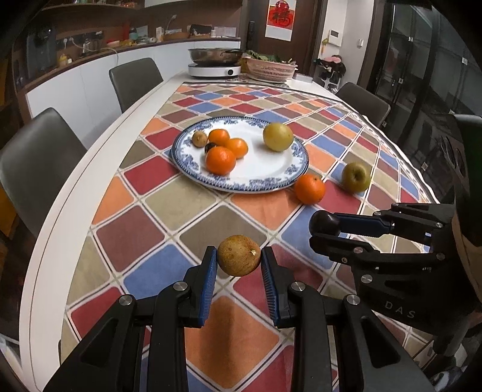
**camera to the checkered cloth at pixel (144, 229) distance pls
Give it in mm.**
185 millimeters.

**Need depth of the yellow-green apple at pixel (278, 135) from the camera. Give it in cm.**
It's about 26.6 centimeters away.

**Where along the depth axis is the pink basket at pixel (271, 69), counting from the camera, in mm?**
I'd say 618 millimeters.

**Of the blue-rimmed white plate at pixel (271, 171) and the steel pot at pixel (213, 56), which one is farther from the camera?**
I think the steel pot.

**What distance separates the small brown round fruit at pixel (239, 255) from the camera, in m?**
Estimated at 0.102 meters.

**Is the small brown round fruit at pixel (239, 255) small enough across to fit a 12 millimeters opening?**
nope

